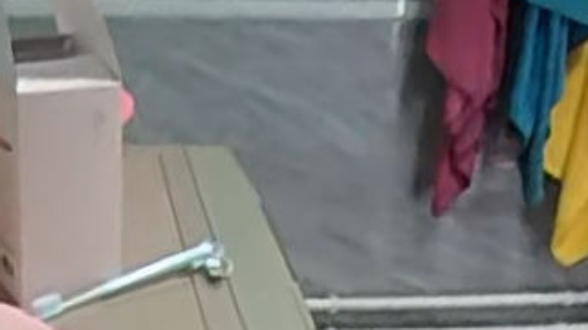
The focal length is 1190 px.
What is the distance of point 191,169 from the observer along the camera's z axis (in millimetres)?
1455

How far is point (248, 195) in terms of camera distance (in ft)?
5.00

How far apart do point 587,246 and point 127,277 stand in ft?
5.56

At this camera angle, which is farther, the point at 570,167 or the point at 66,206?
the point at 570,167

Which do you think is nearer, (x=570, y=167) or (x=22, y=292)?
(x=22, y=292)

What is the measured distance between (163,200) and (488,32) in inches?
38.22

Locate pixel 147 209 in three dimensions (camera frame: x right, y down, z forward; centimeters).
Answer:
(-18.0, 5.5, 145.6)

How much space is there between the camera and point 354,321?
97.30 inches

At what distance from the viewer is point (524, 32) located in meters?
2.28

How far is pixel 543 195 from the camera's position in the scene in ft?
7.95

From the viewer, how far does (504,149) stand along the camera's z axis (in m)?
2.42

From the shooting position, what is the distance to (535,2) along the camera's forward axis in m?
2.27

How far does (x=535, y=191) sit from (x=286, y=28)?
610 mm

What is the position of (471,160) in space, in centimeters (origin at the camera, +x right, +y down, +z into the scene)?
(36.1, -0.8, 246.5)

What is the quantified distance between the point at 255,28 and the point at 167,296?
121.3 cm

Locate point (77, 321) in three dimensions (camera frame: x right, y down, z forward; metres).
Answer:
(-0.177, 0.128, 0.959)

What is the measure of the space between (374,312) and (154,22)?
2.754 feet

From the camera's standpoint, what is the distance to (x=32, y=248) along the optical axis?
944 millimetres

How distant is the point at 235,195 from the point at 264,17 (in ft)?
2.46

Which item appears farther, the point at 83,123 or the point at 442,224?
the point at 442,224

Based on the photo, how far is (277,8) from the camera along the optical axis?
2.19 meters
